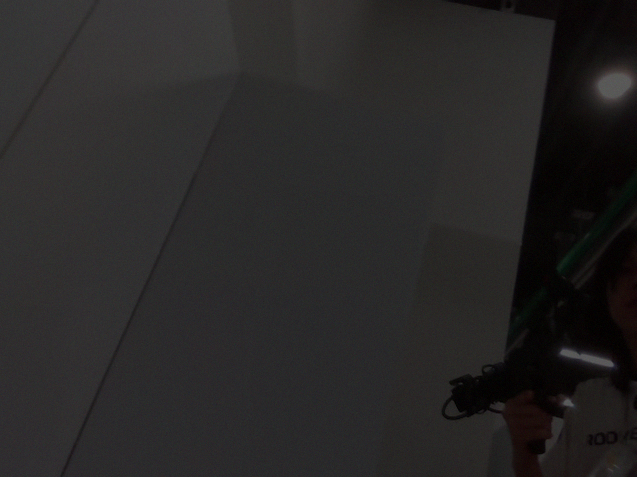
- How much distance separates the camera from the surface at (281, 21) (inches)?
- 51.6 inches
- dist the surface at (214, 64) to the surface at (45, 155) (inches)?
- 16.7 inches
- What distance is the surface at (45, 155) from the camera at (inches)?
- 23.3 inches
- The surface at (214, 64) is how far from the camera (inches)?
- 37.6 inches
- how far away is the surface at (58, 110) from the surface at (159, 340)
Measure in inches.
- 14.4 inches
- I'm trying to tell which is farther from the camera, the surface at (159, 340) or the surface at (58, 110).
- the surface at (159, 340)
